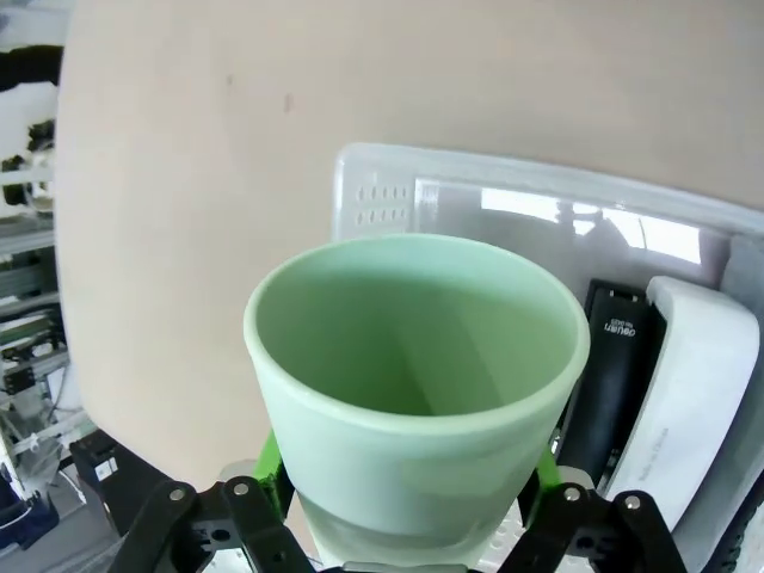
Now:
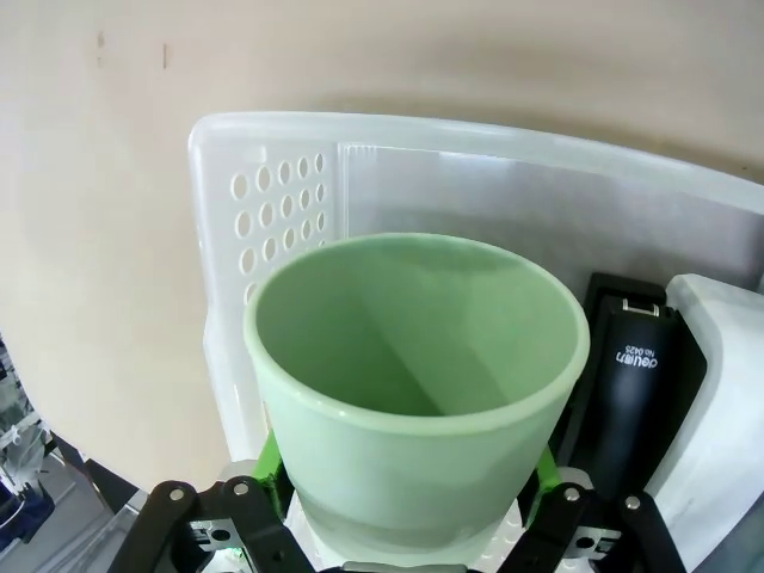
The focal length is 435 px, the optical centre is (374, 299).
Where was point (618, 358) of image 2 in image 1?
[606, 328]
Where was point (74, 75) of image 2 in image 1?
[197, 103]
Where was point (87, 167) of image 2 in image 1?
[199, 180]
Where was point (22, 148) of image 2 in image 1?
[129, 157]
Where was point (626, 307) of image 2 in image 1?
[612, 294]
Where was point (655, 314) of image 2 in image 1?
[634, 300]
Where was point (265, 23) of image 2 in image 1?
[370, 88]
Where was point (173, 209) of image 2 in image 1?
[275, 220]
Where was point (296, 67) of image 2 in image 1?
[390, 122]
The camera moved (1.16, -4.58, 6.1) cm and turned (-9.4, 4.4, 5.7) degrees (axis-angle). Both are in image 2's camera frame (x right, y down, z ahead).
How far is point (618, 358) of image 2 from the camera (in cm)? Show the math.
Match in image 1: (606, 328)
Lens distortion: too large to triangulate
Estimated depth ≈ 12.8 cm
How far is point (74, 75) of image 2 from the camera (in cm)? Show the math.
Match in image 1: (197, 103)
Lens distortion: too large to triangulate
Estimated depth ≈ 21.0 cm
